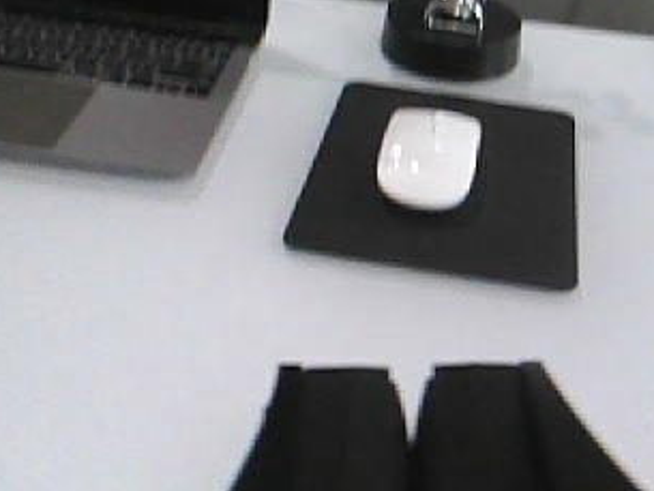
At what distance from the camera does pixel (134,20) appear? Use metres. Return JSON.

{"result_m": 0.777}

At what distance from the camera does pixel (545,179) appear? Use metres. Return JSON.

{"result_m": 0.656}

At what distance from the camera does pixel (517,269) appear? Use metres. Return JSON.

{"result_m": 0.580}

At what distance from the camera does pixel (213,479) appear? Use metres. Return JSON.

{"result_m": 0.457}

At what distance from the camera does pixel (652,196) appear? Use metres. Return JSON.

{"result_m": 0.652}

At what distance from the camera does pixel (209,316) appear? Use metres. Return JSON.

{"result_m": 0.537}

